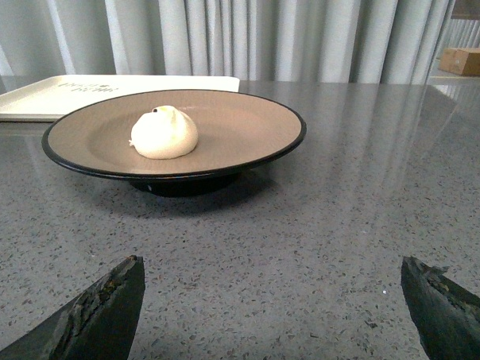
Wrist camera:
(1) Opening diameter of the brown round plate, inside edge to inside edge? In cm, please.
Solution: 20
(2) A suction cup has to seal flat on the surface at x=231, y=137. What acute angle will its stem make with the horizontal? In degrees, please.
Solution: 79
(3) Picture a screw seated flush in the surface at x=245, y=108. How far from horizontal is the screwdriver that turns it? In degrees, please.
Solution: 58
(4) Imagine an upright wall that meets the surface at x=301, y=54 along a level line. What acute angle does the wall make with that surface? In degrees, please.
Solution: 0
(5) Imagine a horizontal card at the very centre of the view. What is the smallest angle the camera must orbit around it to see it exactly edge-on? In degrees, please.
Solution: 28
